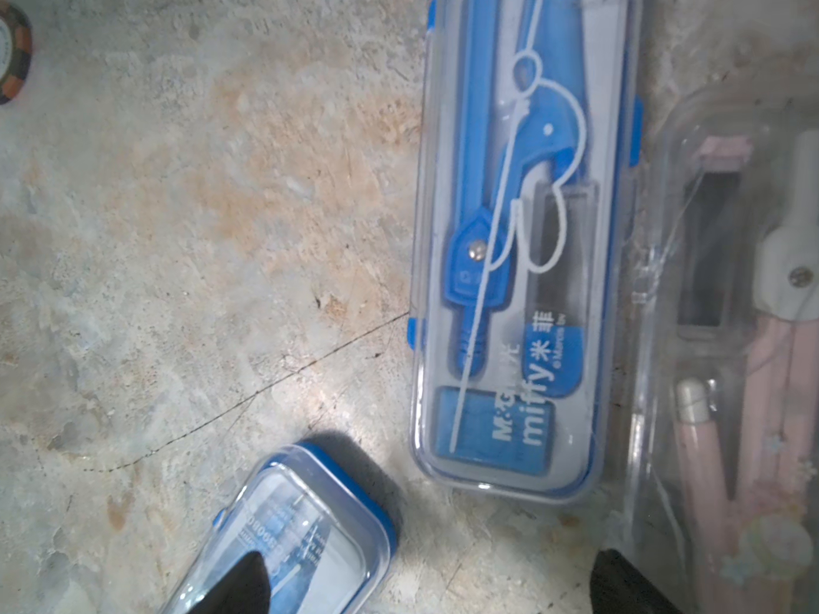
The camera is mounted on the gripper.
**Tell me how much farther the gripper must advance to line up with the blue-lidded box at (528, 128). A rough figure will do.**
Projected onto the approach axis, the distance from the fingertips to the blue-lidded box at (528, 128) comes to 0.06 m.

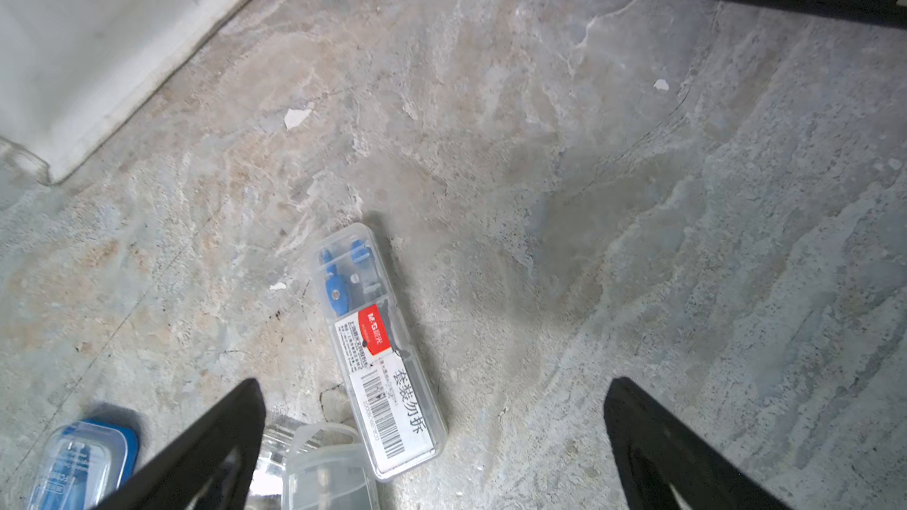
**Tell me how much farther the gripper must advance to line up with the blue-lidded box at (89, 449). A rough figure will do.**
Projected onto the approach axis, the distance from the fingertips to the blue-lidded box at (89, 449) comes to 0.05 m.

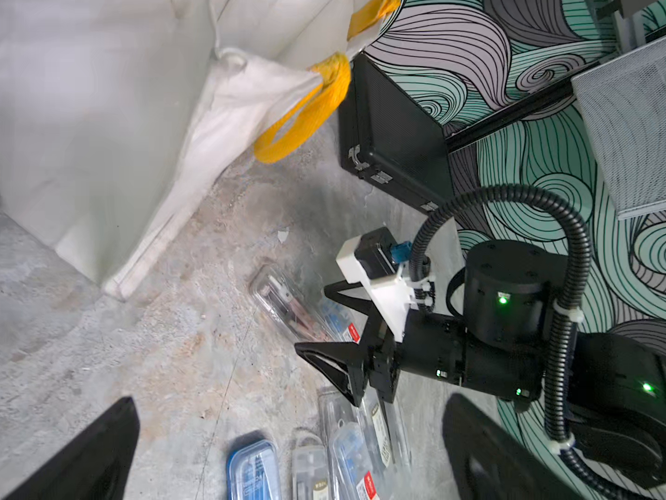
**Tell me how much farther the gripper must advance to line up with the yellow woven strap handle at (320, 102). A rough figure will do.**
Projected onto the approach axis, the distance from the fingertips to the yellow woven strap handle at (320, 102) comes to 0.12 m.

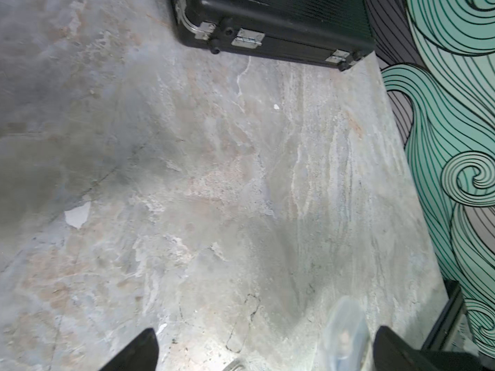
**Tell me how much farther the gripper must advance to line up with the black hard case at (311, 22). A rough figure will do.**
Projected onto the approach axis, the distance from the fingertips to the black hard case at (311, 22) comes to 0.28 m.

